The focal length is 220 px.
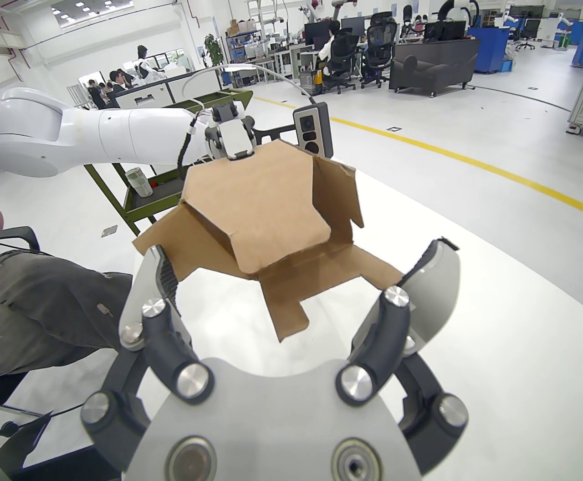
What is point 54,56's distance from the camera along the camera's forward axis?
3.737 m

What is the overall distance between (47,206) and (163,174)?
2526 mm

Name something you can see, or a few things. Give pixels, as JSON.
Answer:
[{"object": "cart", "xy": [137, 201]}]

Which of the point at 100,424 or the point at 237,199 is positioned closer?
the point at 100,424

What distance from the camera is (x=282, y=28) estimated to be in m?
4.698

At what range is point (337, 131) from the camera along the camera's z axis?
8.270 ft

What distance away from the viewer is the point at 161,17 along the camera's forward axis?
166.02 inches

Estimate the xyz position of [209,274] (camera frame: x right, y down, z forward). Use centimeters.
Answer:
(-13.5, 7.8, 41.9)

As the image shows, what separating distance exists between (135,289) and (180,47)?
6502mm

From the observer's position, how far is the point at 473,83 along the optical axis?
123.59 inches

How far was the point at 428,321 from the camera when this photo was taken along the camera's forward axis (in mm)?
78

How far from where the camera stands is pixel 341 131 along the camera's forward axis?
249.2cm

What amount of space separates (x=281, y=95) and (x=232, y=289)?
501.5cm

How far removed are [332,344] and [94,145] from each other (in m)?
0.450

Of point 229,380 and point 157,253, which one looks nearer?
point 229,380

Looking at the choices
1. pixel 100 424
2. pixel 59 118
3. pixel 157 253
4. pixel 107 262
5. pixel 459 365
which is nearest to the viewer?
pixel 100 424

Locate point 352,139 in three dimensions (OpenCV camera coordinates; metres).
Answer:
(0.768, -1.002, 2.265)

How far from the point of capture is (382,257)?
36.2cm
